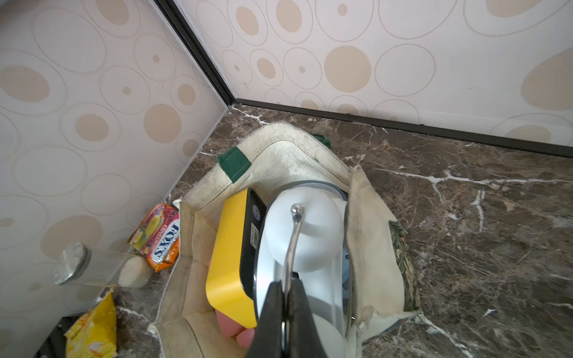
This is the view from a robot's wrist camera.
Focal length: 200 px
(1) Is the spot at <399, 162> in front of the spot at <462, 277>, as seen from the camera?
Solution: No.
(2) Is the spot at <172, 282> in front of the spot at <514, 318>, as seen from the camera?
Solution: Yes.
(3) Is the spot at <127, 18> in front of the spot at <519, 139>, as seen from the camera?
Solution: No.
